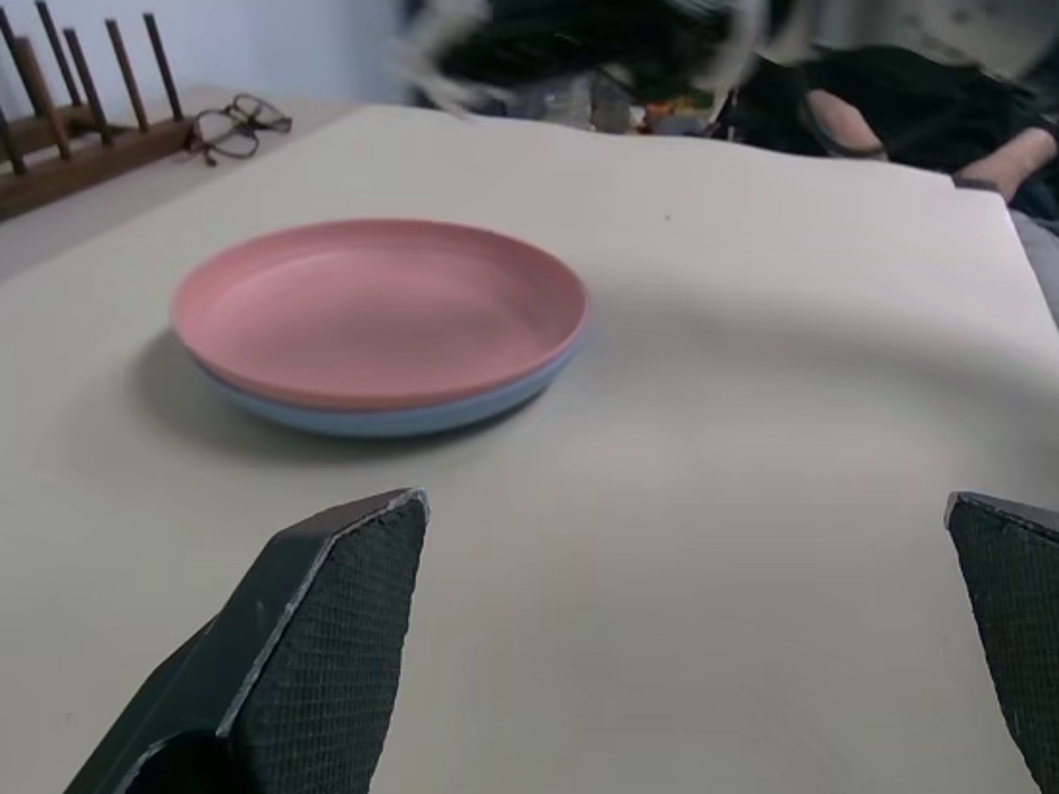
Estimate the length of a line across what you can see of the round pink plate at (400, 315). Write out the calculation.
True size ≈ 18.4 cm
Edges: (174, 315), (584, 315)
Size in pixels = 584 - 174 = 410 px
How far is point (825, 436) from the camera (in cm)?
33.7
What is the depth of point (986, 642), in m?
0.093
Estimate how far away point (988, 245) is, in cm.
53.8
